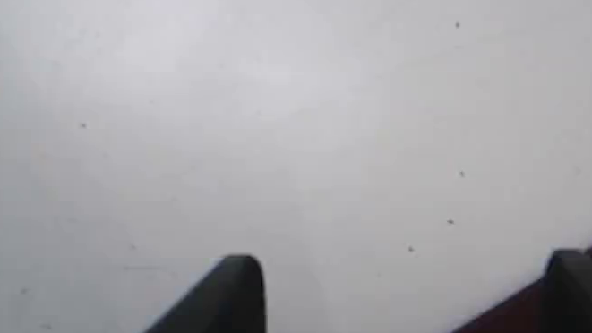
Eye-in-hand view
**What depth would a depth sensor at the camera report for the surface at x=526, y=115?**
Around 18.1 centimeters

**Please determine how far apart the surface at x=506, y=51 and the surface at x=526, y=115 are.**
Around 1.6 centimeters

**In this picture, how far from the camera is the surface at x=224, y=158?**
Around 17.3 centimeters

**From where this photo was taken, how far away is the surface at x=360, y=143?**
Around 17.7 centimeters

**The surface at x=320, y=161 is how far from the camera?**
Around 17.5 centimeters

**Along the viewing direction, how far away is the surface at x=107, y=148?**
Around 17.0 centimeters

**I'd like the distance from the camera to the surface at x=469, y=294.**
Around 17.6 centimeters

